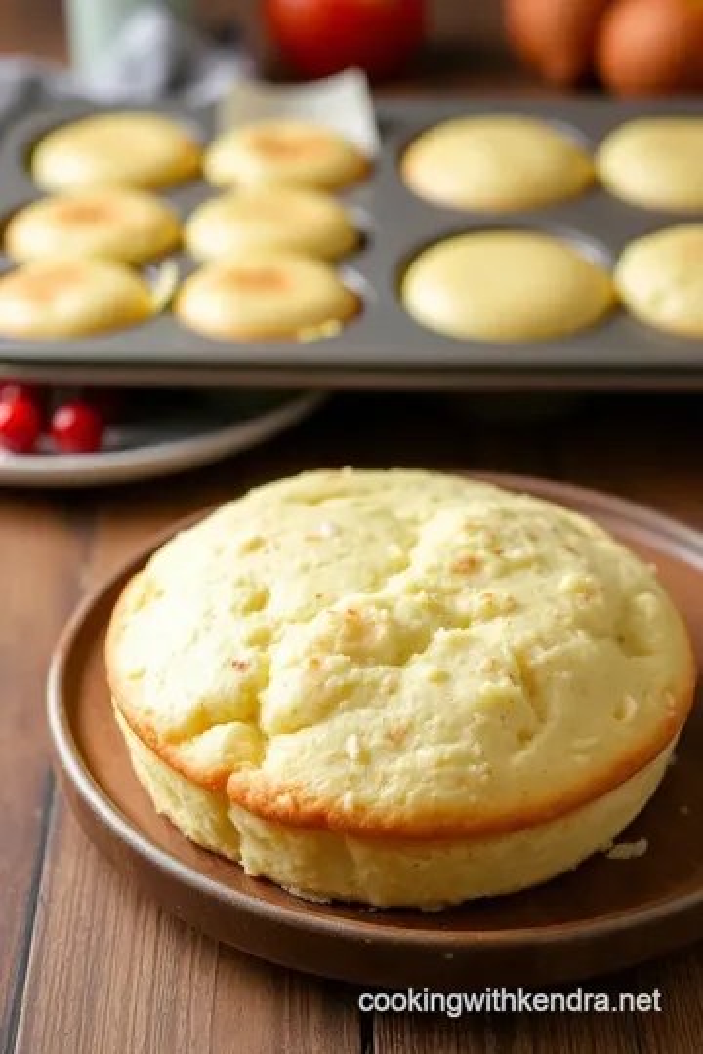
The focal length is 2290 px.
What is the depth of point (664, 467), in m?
0.712
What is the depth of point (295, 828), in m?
0.531
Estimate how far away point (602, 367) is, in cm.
68.5
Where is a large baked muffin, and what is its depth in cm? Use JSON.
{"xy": [399, 688], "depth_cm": 54.4}
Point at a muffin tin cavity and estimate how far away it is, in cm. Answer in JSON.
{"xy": [506, 287], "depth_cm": 72.5}
